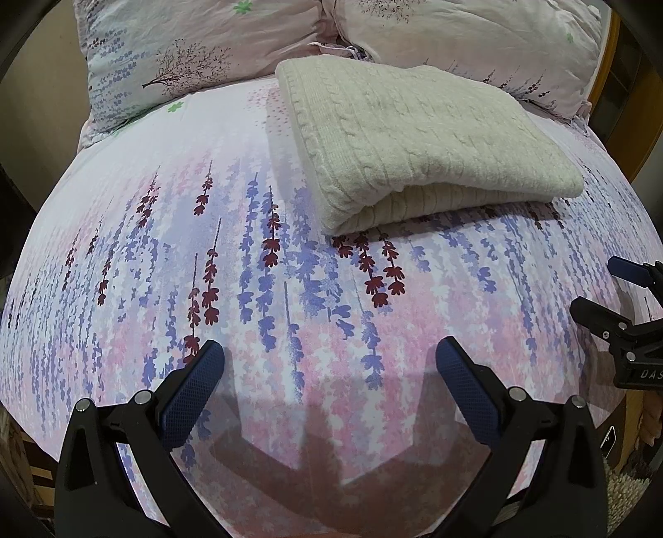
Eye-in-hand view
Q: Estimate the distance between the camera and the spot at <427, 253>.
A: About 134 mm
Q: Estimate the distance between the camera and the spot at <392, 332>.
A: About 115 mm
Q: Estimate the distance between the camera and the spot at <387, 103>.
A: About 127 mm
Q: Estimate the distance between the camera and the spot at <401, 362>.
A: About 108 mm
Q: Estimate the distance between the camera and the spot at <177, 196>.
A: About 160 mm
